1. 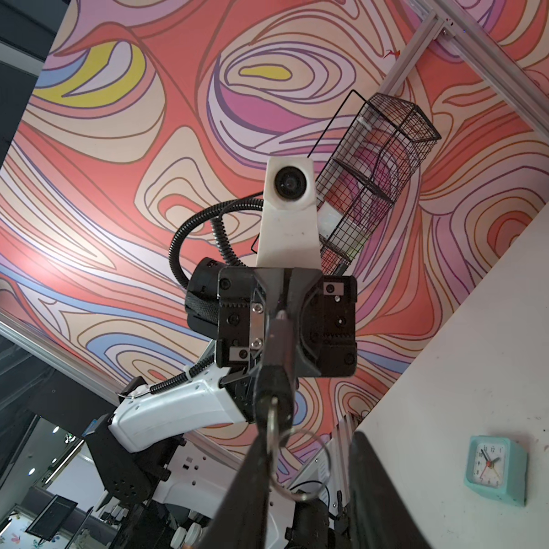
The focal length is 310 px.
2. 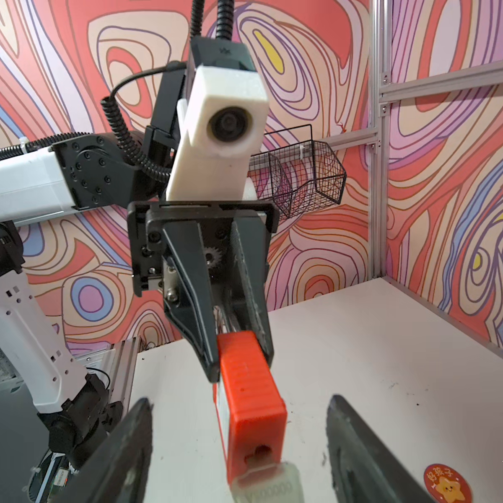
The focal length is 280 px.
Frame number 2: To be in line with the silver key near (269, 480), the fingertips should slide 1.3 centimeters to the right.
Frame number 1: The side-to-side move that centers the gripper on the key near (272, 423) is 0.9 centimeters to the left.
